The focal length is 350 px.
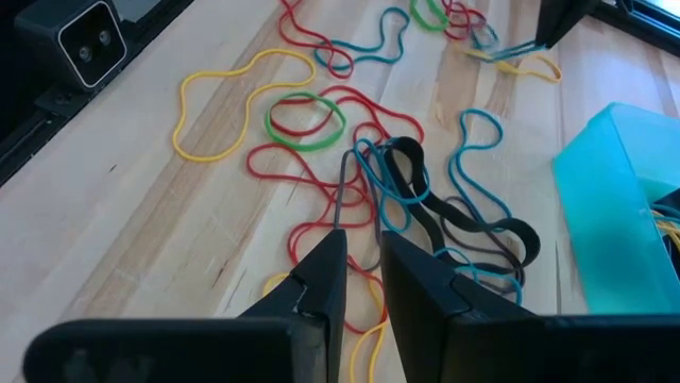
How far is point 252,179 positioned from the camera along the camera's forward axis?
237 mm

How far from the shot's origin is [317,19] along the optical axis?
0.333 m

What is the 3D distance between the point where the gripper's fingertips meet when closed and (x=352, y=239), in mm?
126

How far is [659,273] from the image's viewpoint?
0.210 metres

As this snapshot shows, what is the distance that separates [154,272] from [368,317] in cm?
12.8

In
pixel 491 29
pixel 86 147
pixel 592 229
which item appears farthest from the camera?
pixel 491 29

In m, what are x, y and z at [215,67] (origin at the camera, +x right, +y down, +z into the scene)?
(-0.098, -0.097, 0.274)

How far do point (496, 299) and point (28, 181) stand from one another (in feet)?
0.830

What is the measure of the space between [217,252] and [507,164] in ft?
0.823

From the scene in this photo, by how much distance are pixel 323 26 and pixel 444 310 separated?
1.061ft

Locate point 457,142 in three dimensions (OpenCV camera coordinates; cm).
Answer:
(10.5, -4.2, 30.3)

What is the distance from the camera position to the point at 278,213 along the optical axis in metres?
0.231

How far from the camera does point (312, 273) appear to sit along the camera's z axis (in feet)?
0.247

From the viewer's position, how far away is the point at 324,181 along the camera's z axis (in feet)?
0.823

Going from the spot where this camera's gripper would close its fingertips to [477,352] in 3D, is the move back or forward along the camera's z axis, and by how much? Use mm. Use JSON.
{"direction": "back", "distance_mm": 56}

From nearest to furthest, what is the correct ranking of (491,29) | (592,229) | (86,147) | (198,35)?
1. (86,147)
2. (592,229)
3. (198,35)
4. (491,29)

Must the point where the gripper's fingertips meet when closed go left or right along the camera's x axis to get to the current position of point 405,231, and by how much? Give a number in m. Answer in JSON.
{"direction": "right", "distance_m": 0.038}

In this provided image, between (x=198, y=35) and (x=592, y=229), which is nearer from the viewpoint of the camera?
(x=592, y=229)

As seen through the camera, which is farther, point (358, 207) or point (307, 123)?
point (307, 123)

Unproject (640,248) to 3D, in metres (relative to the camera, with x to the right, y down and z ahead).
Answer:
(0.198, 0.038, 0.224)

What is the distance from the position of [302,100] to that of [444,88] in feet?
0.472

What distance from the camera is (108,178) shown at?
21.3cm

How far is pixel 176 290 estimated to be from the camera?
19.4cm

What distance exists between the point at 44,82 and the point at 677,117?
635 mm

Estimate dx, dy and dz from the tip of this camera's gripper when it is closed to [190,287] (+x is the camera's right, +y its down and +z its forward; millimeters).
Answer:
(-94, 37, 87)

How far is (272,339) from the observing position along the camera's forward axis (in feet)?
0.110

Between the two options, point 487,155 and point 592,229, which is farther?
point 487,155
